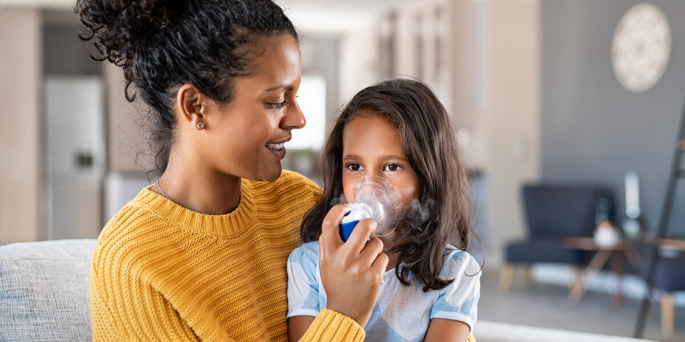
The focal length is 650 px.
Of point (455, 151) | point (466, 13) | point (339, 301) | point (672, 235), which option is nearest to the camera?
point (339, 301)

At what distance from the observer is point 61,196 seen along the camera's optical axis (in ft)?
25.5

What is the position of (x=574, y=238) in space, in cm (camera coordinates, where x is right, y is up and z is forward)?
(203, -59, 570)

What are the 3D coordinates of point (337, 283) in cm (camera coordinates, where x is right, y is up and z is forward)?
(-1, -18, 106)

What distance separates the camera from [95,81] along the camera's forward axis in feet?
25.7

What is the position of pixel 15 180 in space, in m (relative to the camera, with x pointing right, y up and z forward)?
(-3.83, -0.12, 7.66)

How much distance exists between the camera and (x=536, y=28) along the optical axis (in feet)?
23.9

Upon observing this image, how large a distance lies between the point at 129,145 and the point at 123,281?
17.1 inches

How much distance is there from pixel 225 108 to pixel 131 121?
6635 millimetres

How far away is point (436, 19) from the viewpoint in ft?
24.1

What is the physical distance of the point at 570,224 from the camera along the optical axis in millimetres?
6086

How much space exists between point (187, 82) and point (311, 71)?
352 inches

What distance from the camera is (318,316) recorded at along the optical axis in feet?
3.51

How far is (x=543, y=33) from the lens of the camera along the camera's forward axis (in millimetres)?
7109

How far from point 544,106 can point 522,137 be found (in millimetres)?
447

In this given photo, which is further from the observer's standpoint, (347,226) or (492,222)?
(492,222)

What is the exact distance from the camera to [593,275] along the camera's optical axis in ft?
19.8

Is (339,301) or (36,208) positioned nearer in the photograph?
(339,301)

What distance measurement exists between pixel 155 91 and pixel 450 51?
20.4 ft

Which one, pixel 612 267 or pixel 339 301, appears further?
pixel 612 267

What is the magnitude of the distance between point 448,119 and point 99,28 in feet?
2.41

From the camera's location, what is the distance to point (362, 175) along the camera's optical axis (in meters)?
1.30

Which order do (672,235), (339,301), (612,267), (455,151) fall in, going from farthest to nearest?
1. (612,267)
2. (672,235)
3. (455,151)
4. (339,301)
